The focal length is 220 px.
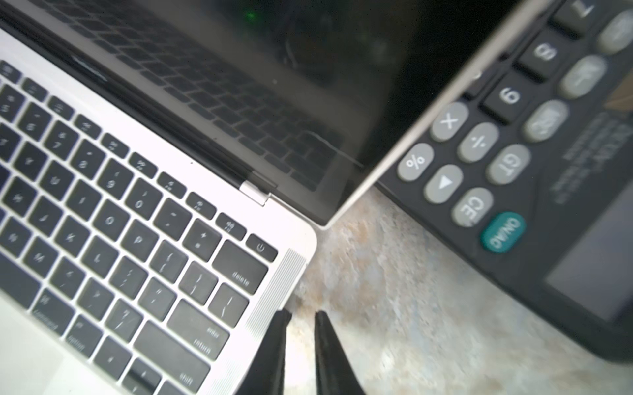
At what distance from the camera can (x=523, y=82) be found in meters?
0.09

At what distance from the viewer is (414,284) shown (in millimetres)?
121

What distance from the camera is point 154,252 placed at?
0.389 feet

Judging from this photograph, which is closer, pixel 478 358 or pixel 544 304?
pixel 544 304

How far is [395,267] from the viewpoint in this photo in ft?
0.40

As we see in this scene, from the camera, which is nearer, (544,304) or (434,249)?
(544,304)

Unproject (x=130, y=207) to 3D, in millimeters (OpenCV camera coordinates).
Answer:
(-93, 5, 119)

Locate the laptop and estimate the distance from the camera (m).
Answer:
(284,273), 0.121 m

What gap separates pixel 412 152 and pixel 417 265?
0.06m

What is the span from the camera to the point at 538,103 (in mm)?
91

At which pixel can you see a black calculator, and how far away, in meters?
(548, 171), 0.089 meters

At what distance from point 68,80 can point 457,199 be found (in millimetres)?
207

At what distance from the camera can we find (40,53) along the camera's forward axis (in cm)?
12.3

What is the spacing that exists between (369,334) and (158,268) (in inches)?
4.69

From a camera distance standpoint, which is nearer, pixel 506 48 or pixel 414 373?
pixel 506 48

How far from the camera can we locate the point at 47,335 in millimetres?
122

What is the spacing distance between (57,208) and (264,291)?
4.81 inches

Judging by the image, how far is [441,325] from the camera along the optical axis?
11.9 cm

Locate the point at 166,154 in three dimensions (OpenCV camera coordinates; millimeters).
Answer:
(-73, -22, 119)
